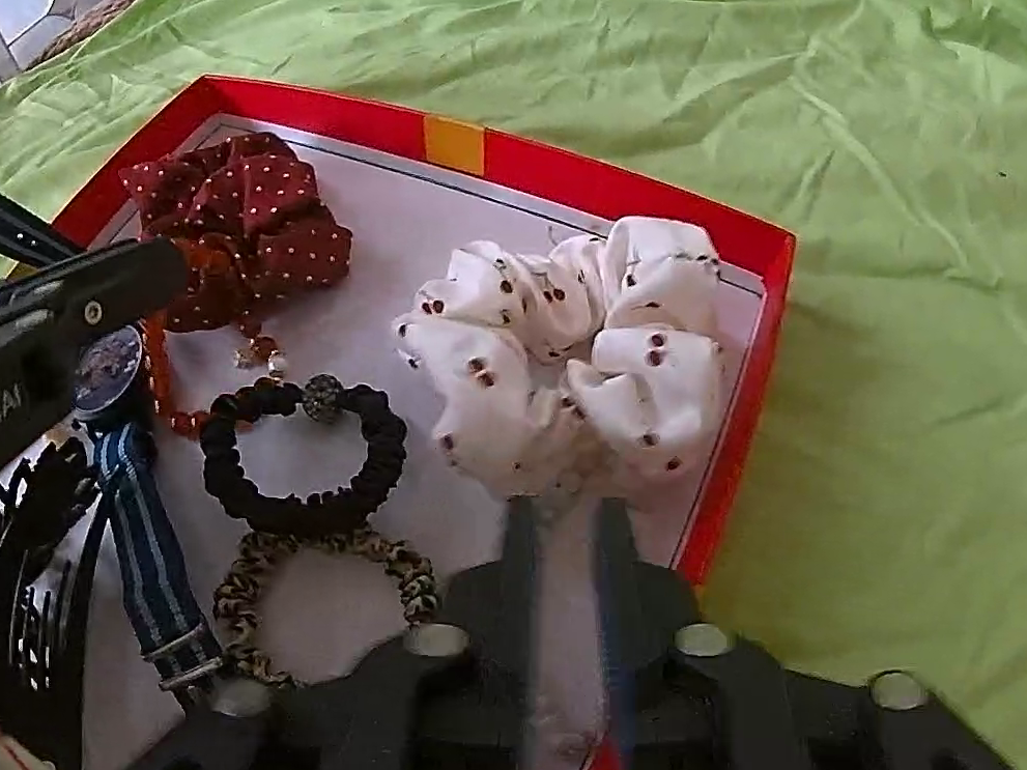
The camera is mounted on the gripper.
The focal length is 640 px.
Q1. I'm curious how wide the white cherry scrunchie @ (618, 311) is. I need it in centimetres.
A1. 7.6 centimetres

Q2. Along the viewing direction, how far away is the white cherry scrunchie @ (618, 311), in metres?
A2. 0.156 metres

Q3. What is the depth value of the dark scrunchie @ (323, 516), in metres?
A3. 0.148 metres

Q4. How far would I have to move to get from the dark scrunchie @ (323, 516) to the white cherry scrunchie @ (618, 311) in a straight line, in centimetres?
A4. 9.0 centimetres

